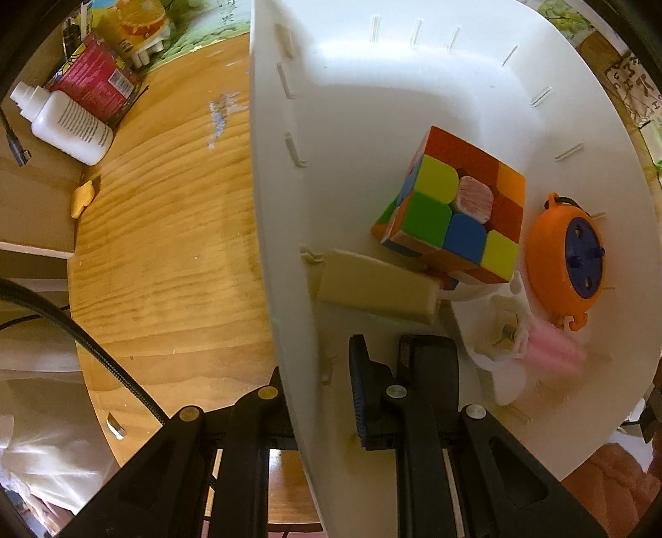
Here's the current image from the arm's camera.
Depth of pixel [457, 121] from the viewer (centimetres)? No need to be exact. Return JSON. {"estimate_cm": 17}
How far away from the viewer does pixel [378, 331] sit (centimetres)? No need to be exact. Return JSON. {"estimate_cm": 14}
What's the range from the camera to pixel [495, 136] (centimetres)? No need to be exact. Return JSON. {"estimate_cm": 17}
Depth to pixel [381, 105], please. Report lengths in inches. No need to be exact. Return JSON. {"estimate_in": 6}
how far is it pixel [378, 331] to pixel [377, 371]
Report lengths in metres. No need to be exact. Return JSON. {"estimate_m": 0.05}
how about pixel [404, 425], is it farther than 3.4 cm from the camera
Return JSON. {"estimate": true}
